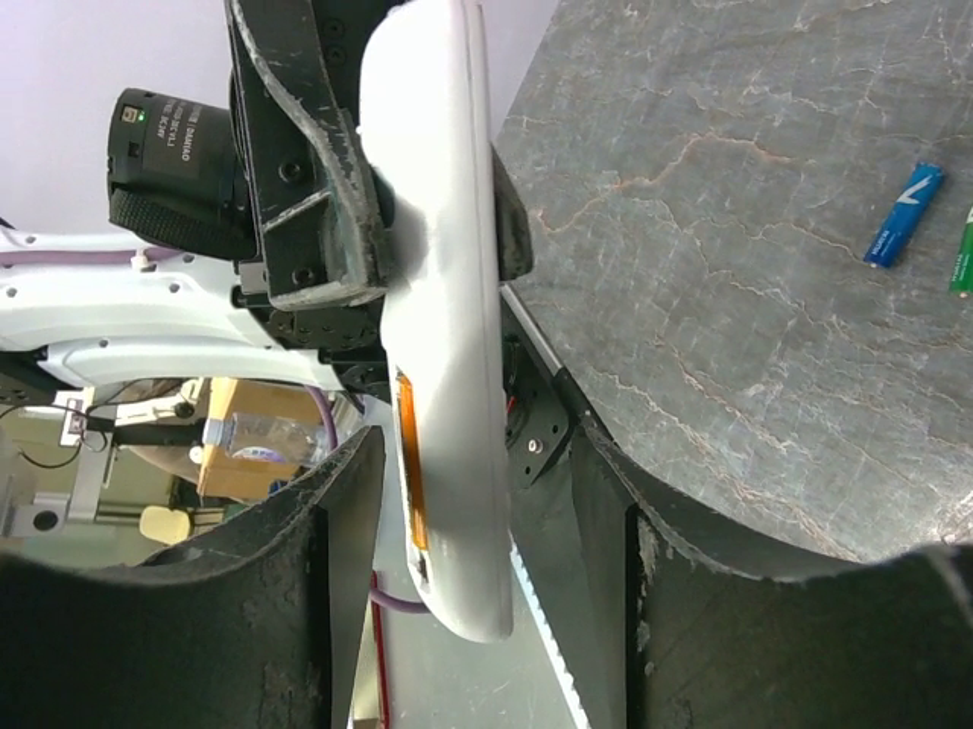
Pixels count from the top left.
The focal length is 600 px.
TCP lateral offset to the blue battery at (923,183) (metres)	right 0.179
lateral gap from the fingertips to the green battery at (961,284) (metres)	right 0.179
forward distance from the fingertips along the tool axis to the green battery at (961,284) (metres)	0.077
